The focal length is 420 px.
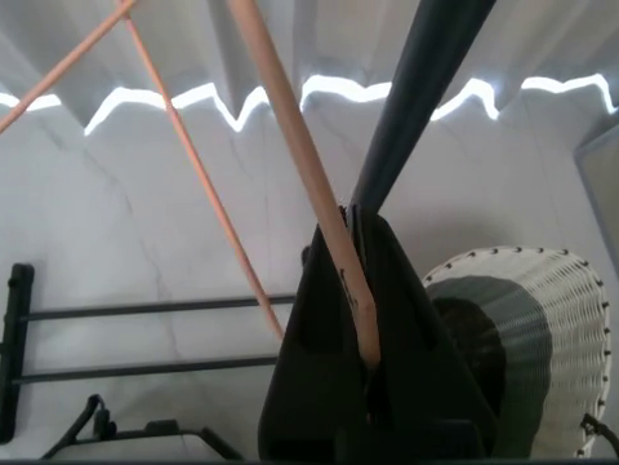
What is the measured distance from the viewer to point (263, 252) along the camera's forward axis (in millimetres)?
1071

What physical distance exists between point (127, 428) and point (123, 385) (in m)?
0.095

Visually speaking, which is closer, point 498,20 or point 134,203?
point 498,20

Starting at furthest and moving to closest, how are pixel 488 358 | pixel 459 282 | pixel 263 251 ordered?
pixel 263 251
pixel 488 358
pixel 459 282

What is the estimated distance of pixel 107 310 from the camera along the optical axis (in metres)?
1.013

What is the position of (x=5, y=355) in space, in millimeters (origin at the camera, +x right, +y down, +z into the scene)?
(-694, 281, 944)

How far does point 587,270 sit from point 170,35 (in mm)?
964

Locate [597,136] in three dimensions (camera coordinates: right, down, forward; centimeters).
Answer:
(84.2, -28.1, 119.3)

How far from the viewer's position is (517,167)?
1158 mm

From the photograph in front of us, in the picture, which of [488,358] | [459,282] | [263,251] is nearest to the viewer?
[459,282]

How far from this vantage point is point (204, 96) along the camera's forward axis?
1156 millimetres

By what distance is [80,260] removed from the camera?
1050mm

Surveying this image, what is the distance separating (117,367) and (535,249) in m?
0.923

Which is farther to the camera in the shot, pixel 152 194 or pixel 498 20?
pixel 152 194

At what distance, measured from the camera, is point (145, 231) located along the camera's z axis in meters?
1.075

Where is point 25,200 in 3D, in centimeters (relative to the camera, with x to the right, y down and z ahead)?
(-74.3, -8.3, 108.4)

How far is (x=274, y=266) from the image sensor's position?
106.2 cm

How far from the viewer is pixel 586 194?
1145mm

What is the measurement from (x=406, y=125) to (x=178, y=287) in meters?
0.962

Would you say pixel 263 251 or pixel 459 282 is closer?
pixel 459 282

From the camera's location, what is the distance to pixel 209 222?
1.086 meters

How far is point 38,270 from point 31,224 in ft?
0.412

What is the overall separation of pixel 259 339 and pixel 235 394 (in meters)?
0.138
